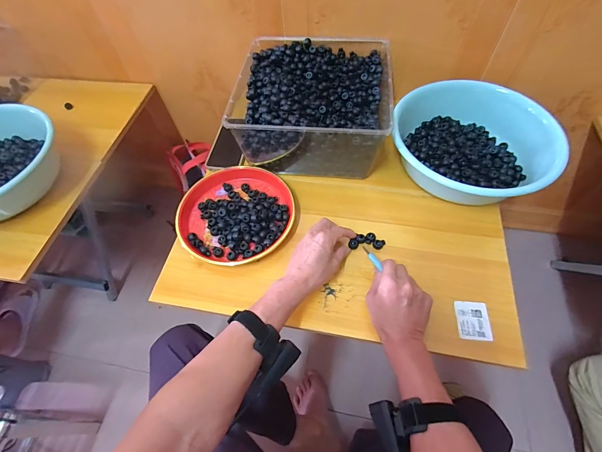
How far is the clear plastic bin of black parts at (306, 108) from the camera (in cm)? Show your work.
Endpoints: (224, 113), (393, 112)
Real span ≈ 36.7 cm
Span in pixels = √((393 - 224)² + (113 - 112)²) = 169 px
Focal length ≈ 310 px
Depth = focal length × real span / span in pixels = 310 × 36.7 / 169 = 67.3 cm
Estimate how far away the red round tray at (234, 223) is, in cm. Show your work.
Endpoints: (175, 218), (295, 217)
Real span ≈ 23.7 cm
Span in pixels = √((295 - 175)² + (218 - 217)²) = 120 px
Depth = focal length × real span / span in pixels = 310 × 23.7 / 120 = 61.2 cm
